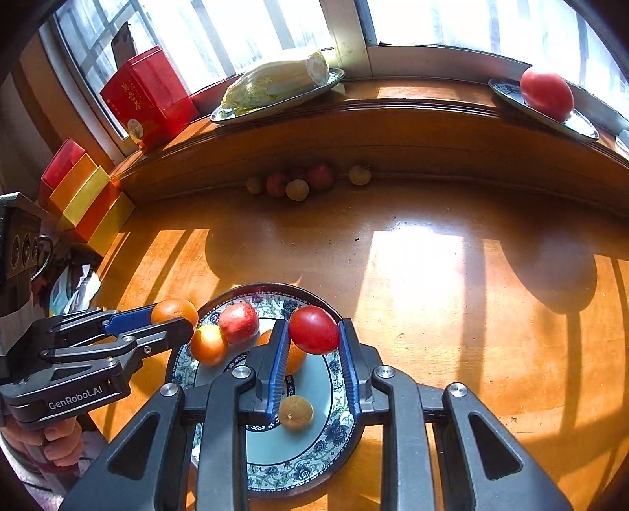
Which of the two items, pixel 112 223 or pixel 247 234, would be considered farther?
pixel 112 223

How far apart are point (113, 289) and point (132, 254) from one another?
73 millimetres

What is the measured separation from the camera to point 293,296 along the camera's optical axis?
0.19 m

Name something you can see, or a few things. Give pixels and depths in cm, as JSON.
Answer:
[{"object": "small red tomato", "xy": [313, 329], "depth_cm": 11.0}]

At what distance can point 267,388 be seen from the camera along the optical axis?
2.82 inches

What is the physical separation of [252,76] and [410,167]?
20.3 cm

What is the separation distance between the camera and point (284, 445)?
0.451 ft

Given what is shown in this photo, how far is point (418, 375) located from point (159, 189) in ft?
1.67

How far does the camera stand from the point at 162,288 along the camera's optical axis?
26.8 cm

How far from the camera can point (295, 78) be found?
184 mm

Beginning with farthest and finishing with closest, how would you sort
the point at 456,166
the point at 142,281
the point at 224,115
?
1. the point at 142,281
2. the point at 224,115
3. the point at 456,166

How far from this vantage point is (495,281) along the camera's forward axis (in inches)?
6.53

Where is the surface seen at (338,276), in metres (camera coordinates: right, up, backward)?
(0.021, -0.011, -0.212)

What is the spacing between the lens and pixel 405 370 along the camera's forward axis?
154 millimetres

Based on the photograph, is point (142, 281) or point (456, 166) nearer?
point (456, 166)

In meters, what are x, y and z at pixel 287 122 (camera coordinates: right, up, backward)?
(-0.031, 0.158, -0.236)

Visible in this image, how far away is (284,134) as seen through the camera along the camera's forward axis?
0.25 metres

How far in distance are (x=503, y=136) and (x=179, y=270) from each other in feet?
1.34
